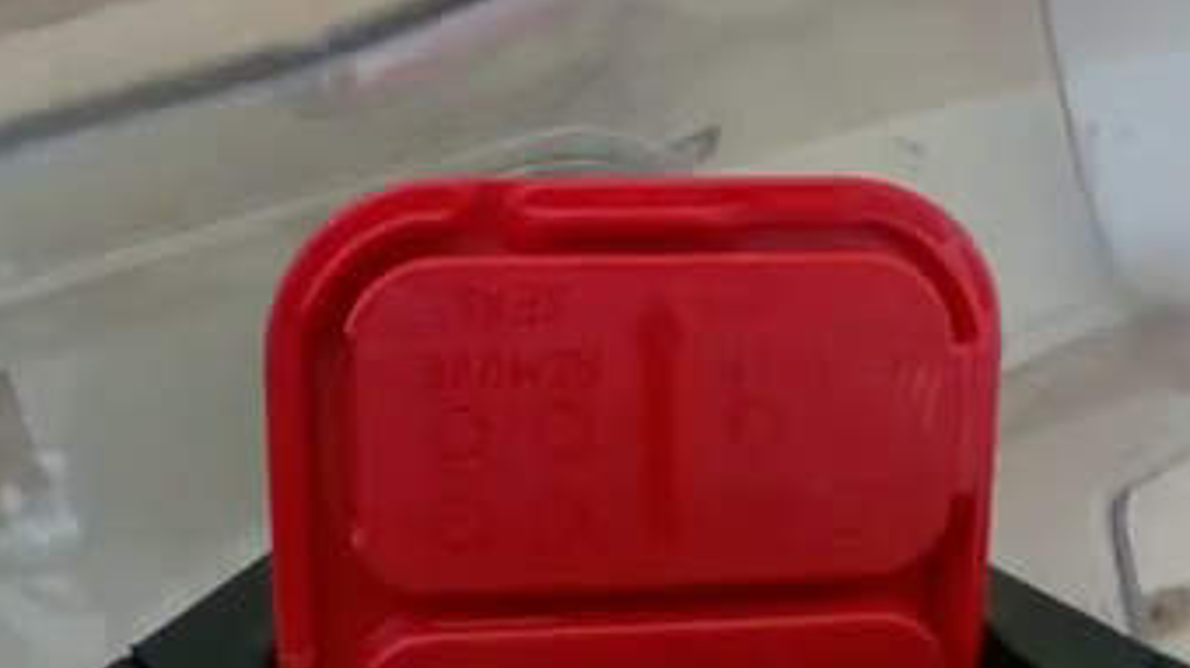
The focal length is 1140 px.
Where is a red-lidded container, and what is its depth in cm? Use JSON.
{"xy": [628, 557], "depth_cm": 7.2}
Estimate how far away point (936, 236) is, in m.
0.073
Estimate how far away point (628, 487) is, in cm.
7.1
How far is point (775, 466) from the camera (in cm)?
7.2
